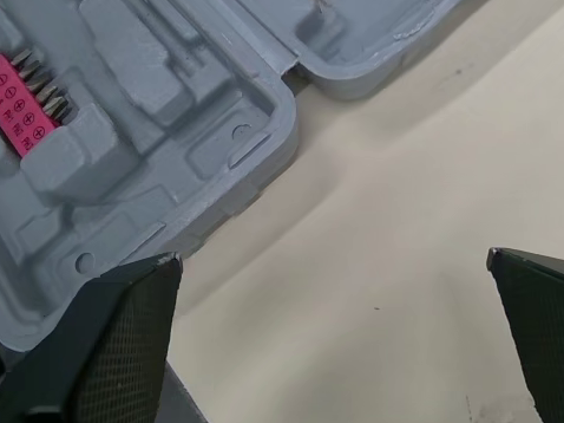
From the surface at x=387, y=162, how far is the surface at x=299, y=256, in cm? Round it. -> 4 centimetres
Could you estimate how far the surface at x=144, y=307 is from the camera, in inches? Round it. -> 3 inches
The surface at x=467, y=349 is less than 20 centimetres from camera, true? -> yes
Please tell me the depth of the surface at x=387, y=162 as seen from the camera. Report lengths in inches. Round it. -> 6 inches
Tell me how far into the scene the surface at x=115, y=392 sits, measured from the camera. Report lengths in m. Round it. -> 0.07 metres
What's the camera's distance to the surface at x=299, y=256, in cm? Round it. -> 15 centimetres
